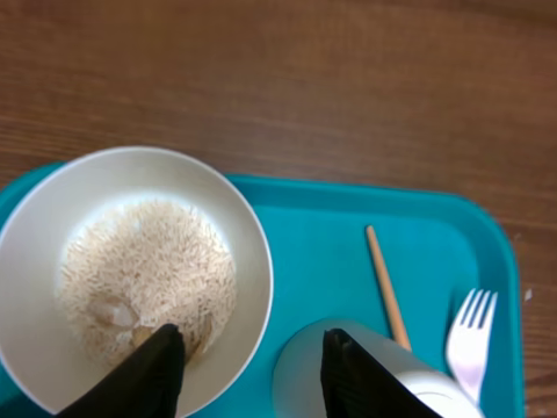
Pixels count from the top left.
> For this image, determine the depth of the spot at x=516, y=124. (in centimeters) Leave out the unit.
27.9
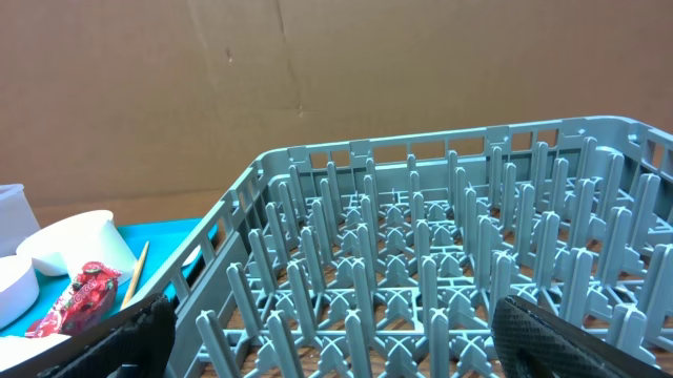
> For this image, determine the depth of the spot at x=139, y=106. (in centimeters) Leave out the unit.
62.1
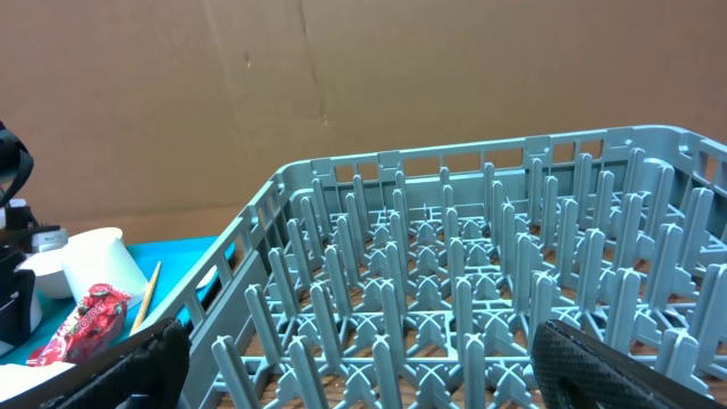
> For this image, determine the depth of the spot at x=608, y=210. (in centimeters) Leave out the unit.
37.9
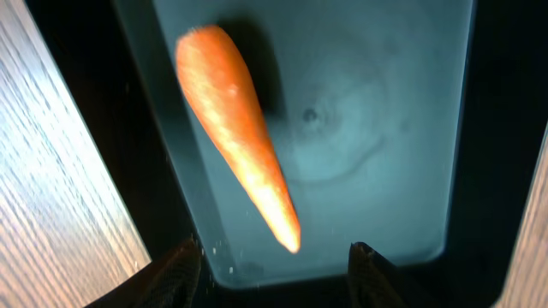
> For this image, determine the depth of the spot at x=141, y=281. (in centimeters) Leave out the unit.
6.4
